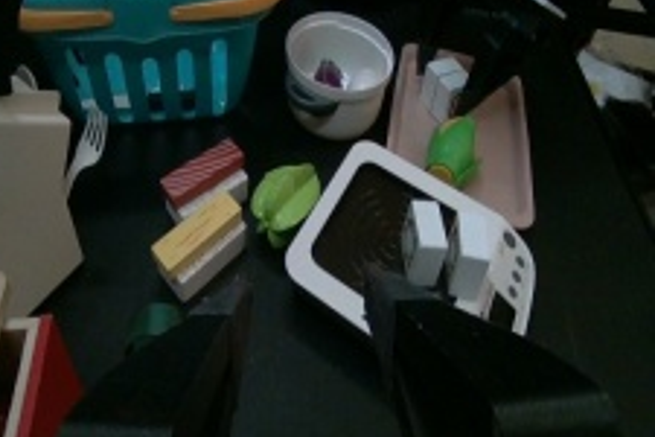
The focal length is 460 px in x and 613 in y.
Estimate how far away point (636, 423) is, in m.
0.331
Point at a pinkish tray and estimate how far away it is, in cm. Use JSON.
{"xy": [505, 182], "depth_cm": 45.6}
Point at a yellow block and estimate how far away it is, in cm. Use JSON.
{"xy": [211, 222], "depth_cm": 36.8}
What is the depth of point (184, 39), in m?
0.398
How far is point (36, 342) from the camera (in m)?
0.223
